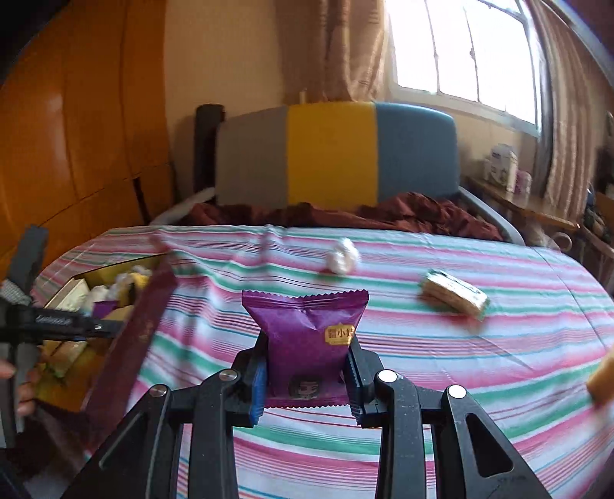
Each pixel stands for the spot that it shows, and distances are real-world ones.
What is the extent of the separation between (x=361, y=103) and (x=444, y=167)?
446 millimetres

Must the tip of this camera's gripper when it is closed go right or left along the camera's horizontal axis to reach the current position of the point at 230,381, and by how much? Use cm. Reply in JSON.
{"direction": "left", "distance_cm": 2.8}

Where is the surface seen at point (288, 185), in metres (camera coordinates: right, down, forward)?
(-0.075, -0.355, 0.973)

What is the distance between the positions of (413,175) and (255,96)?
93.6 centimetres

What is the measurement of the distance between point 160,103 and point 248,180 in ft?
3.114

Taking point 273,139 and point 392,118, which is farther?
point 273,139

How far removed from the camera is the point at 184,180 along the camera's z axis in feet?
4.413

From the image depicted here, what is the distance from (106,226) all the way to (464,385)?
4.537 ft

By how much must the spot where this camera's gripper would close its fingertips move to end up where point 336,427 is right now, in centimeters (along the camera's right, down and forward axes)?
(2.3, 8.8, 2.4)

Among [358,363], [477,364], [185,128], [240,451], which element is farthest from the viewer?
[185,128]

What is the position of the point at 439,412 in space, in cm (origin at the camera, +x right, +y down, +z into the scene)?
(4.6, 5.0, 6.1)

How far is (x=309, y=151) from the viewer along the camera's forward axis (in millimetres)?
901

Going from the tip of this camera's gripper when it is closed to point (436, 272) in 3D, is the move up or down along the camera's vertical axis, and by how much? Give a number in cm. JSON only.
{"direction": "up", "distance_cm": 3.1}

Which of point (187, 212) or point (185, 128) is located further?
point (185, 128)

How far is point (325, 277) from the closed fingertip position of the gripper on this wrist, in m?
0.211

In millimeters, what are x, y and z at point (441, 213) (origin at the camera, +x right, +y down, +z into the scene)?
(392, -160, 589)

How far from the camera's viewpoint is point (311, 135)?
88.1cm

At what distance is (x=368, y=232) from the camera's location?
460mm

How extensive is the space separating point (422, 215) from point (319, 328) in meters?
0.615

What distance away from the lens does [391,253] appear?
38.9 centimetres

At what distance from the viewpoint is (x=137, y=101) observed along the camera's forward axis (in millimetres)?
828

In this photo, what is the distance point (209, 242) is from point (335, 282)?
0.289m

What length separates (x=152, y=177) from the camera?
1117mm

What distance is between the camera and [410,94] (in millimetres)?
928

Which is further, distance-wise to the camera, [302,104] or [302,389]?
[302,104]

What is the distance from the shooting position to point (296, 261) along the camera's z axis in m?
0.375

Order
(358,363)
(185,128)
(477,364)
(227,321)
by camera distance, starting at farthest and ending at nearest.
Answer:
(185,128) → (227,321) → (477,364) → (358,363)
